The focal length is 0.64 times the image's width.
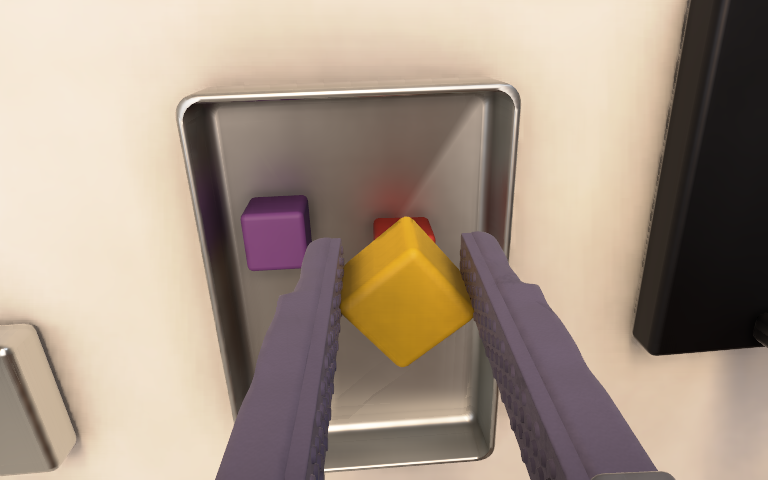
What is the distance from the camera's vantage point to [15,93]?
0.771 ft

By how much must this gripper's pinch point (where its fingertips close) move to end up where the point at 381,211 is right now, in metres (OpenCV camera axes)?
(-0.007, -0.021, 0.098)

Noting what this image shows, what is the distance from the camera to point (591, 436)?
0.081m

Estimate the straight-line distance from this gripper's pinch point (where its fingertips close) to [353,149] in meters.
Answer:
0.101

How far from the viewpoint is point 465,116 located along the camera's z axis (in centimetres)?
25.0

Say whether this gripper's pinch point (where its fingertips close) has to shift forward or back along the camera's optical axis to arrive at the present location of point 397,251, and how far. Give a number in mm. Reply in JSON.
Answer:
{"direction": "back", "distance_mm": 27}

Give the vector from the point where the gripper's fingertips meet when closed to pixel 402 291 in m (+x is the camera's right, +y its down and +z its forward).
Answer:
(-0.001, 0.009, -0.028)

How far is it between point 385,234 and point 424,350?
0.126 feet

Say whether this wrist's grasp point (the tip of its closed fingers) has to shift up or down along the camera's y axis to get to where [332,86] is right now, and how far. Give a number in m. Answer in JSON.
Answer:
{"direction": "up", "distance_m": 0.074}

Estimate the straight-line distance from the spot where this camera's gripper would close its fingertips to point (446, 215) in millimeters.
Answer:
107

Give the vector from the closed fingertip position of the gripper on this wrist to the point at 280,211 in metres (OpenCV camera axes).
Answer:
(-0.055, -0.019, 0.066)

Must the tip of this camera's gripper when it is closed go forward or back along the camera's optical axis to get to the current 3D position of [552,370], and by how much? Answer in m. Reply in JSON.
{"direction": "back", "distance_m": 0.071}

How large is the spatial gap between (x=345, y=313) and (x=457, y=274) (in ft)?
0.131

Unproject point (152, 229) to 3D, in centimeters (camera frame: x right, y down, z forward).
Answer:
(-12.4, -0.6, 26.6)

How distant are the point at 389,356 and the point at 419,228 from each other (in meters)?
0.041

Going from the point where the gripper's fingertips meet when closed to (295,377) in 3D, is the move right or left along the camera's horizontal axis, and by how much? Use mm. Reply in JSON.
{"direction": "left", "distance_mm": 23}

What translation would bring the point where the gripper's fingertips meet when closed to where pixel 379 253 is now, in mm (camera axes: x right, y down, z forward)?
(-7, -2, -18)

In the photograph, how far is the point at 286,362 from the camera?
0.102m

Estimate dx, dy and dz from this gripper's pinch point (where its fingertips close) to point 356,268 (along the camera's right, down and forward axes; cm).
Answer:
(-1.5, 0.3, -1.3)

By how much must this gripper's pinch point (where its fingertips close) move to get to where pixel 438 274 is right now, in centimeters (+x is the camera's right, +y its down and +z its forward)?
(0.9, 0.4, -2.9)
